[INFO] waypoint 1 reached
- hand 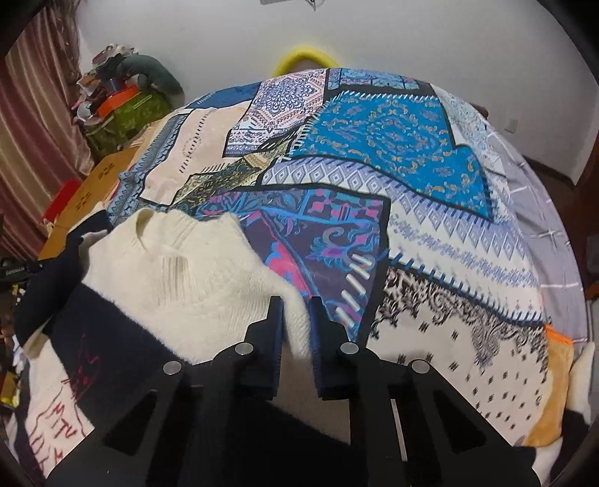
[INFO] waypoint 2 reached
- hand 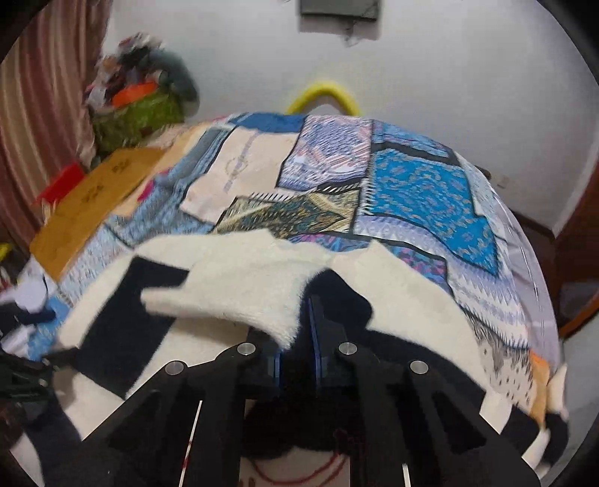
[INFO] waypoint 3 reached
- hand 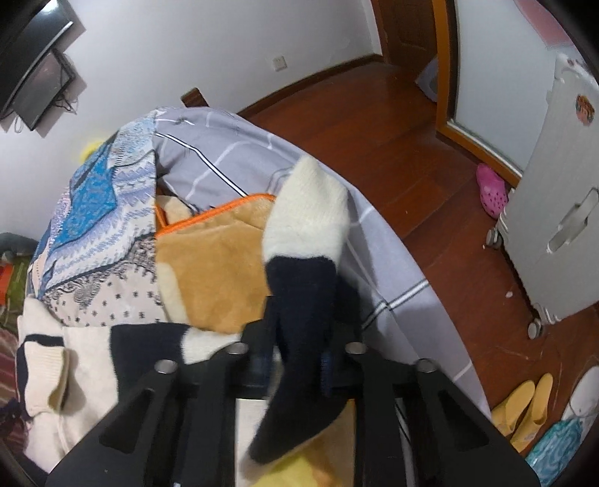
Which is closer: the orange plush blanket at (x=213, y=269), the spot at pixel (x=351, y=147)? The orange plush blanket at (x=213, y=269)
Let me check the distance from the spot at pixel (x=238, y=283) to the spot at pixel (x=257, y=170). 13.1 cm
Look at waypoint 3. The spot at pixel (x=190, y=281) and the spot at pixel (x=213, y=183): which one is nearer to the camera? The spot at pixel (x=190, y=281)
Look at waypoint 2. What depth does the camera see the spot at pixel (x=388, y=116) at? 106.7 cm
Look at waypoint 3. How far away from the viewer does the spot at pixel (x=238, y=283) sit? 17.4 cm
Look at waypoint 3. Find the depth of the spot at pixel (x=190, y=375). 6.5 cm
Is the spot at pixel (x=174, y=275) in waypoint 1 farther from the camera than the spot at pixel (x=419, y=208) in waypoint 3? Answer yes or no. No
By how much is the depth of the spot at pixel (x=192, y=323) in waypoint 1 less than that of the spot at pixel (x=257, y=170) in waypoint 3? 12.1 cm
